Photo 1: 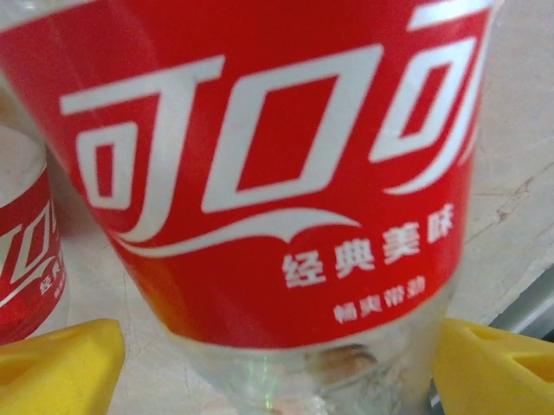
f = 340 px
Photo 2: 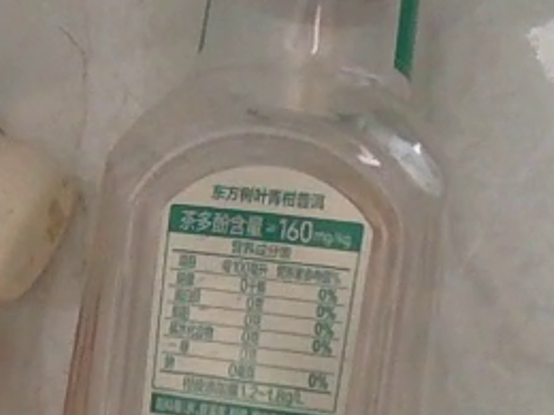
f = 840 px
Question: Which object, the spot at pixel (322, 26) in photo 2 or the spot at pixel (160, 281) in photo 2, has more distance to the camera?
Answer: The spot at pixel (322, 26) in photo 2.

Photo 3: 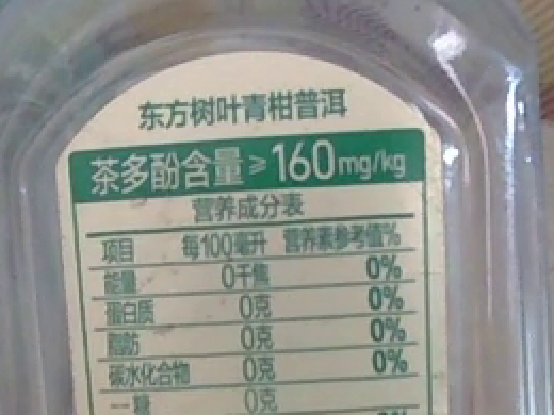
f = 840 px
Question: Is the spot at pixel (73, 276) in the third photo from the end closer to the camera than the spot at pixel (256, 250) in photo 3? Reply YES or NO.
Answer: NO.

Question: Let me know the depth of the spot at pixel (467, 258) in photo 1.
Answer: Roughly 0.107 m.

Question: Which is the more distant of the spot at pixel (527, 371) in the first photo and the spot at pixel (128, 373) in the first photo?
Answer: The spot at pixel (128, 373) in the first photo.

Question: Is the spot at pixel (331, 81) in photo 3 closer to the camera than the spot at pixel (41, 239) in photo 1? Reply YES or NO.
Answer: YES.

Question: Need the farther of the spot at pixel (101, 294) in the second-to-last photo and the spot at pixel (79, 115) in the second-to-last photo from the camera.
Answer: The spot at pixel (79, 115) in the second-to-last photo.

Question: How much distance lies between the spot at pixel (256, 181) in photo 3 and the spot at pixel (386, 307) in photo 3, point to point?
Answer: Roughly 0.014 m.

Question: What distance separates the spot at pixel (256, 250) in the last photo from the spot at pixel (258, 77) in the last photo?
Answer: Roughly 0.014 m.

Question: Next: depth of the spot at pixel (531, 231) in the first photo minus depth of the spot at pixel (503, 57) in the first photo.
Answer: Roughly 0.022 m.

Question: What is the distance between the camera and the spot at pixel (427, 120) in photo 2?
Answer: Roughly 0.183 m.

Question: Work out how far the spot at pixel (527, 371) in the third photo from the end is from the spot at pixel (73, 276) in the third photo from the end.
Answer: Roughly 0.151 m.

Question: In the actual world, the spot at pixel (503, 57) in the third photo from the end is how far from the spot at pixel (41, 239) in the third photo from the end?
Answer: Roughly 0.126 m.

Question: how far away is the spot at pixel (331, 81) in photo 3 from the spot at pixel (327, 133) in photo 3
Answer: Roughly 0.004 m.

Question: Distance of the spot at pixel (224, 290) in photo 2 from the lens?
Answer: Roughly 0.122 m.

